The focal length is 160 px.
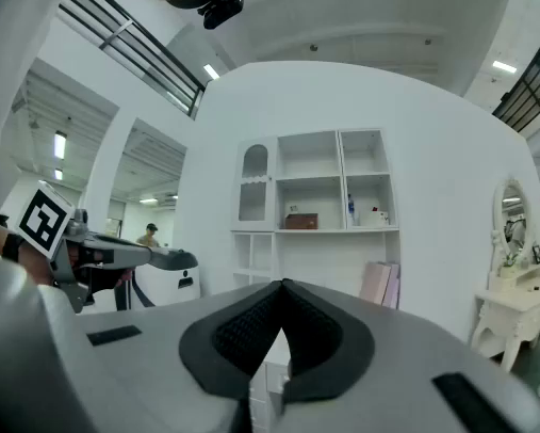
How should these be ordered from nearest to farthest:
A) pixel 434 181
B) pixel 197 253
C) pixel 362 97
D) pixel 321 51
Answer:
pixel 434 181, pixel 362 97, pixel 197 253, pixel 321 51

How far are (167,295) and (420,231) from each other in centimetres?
177.5

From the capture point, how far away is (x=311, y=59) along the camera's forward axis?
282.4cm

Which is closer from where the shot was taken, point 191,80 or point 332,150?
point 332,150

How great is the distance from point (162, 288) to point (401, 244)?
1.529 meters

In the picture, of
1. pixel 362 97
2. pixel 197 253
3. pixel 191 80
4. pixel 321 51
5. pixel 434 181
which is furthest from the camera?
pixel 321 51

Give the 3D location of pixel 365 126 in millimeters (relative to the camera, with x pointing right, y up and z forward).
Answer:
(749, 701, 1013)

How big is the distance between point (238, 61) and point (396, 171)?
155.79 inches

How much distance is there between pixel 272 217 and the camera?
3.043 feet

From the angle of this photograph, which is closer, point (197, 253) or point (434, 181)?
point (434, 181)

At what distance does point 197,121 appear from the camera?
194.5cm

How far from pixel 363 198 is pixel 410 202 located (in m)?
0.327

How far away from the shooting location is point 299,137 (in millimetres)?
977

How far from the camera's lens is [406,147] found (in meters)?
0.872

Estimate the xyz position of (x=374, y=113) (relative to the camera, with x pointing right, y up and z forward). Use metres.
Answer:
(0.848, 0.833, 0.995)

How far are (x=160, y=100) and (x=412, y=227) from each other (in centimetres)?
274.7

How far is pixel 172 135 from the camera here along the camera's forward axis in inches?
66.05

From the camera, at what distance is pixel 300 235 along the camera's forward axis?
3.660ft

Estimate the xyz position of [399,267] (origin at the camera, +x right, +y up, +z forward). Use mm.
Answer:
(658, -278, 667)

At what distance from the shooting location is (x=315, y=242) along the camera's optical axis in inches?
42.23

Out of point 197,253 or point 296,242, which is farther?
point 197,253

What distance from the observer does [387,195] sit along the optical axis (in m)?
0.792

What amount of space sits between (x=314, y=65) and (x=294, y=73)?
25.9 centimetres
